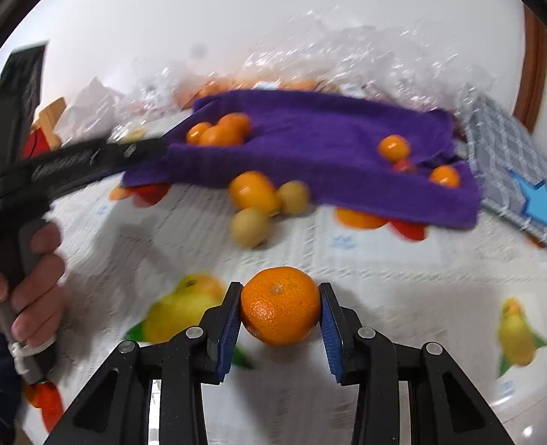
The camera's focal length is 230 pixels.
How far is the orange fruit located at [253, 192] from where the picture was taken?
The depth is 169 mm.
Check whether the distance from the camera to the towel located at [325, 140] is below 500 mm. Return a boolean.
true
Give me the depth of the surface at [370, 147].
Depth: 244 mm.
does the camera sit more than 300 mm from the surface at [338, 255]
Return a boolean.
false
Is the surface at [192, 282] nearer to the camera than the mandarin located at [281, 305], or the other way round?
The mandarin located at [281, 305], by the look of it.
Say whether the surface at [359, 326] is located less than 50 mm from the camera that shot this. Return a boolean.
false
